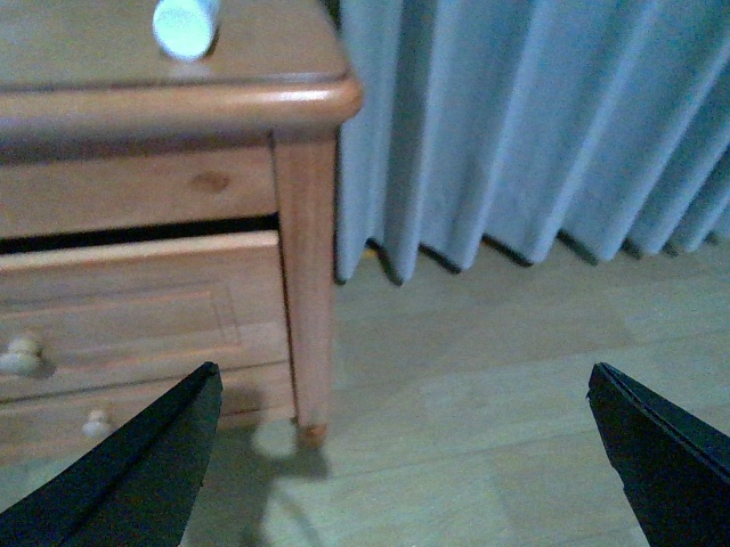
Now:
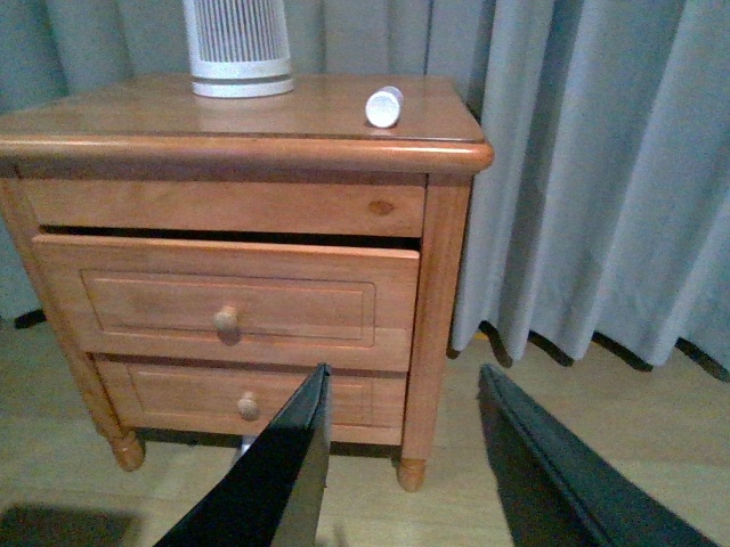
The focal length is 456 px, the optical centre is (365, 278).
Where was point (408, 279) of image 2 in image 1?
[269, 270]
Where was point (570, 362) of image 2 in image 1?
[459, 271]
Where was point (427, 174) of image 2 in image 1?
[270, 131]
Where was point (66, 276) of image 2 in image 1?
out of view
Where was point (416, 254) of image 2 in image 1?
[274, 238]
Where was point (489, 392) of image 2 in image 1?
on the gripper
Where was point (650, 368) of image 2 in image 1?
[531, 264]
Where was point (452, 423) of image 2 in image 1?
[348, 362]
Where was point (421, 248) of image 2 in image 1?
[279, 227]
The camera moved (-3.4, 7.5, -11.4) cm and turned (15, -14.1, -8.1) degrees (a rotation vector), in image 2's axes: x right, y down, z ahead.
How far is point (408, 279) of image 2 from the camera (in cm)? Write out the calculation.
Match in image 1: (269, 270)
Lens distortion: small
Without the rotation = (269, 270) rotated by (-15, 14.1, 8.1) degrees = (375, 385)
Parallax in y = 385 − 279 = 106 px
Pixels from centre = 385 − 278 = 107 px
Depth = (focal length × move down − pixels from centre × move ahead) / parallax = (456 × 7.5 − 107 × (-11.4)) / 106 = (3420 − (-1219.8)) / 106 = 4639.8 / 106 = 43.8 cm
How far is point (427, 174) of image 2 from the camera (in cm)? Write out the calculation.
Match in image 1: (270, 131)
Lens distortion: small
Without the rotation = (270, 131) rotated by (-15, 14.1, 8.1) degrees = (398, 253)
Parallax in y = 253 − 174 = 79 px
Pixels from centre = 253 − 278 = -25 px
Depth = (focal length × move down − pixels from centre × move ahead) / parallax = (456 × 7.5 − (-25) × (-11.4)) / 79 = (3420 − 285) / 79 = 3135 / 79 = 39.7 cm
